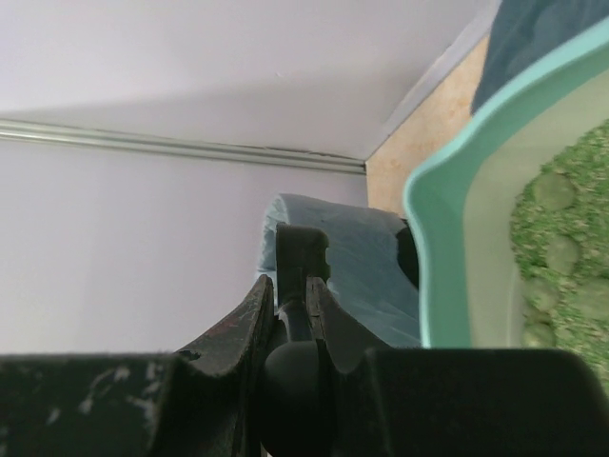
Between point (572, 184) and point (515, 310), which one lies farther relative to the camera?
point (515, 310)

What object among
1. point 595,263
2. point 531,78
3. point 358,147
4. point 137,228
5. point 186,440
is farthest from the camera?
point 358,147

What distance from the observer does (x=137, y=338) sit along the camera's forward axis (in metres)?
0.73

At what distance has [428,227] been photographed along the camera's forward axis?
14.00 inches

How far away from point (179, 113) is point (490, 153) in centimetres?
60.4

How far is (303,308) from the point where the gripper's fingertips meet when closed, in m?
0.02

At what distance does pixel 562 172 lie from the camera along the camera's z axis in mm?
351

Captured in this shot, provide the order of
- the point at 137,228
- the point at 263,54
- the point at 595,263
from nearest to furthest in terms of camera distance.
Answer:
the point at 595,263, the point at 263,54, the point at 137,228

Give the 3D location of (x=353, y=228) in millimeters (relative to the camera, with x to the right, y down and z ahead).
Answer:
(54, -3, 412)

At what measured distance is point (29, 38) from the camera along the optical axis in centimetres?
55.6

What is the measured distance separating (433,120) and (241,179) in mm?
443

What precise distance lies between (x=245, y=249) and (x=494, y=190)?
21.91 inches

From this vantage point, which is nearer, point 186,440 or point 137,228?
point 186,440

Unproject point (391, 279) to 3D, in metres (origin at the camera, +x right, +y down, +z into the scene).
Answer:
(0.092, 0.050, 0.394)

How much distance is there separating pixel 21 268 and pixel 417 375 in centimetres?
87.4

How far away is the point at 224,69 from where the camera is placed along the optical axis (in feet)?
2.07

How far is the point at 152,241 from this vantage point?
0.78 metres

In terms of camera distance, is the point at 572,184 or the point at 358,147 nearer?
the point at 572,184

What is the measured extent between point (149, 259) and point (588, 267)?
2.384 feet

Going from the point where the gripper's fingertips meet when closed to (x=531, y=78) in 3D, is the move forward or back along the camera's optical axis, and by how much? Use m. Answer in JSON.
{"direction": "forward", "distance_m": 0.086}

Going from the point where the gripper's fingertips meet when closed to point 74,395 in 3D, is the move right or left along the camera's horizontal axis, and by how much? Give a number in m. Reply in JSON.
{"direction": "left", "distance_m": 0.016}

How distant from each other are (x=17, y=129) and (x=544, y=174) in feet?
3.05

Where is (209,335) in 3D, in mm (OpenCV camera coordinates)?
(-22, 25, 88)

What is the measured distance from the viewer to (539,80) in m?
0.23

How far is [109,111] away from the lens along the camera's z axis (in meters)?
0.74

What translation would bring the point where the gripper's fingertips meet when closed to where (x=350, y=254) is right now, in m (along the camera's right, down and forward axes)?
(0.052, 0.004, 0.240)

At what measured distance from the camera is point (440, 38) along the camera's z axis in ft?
1.86
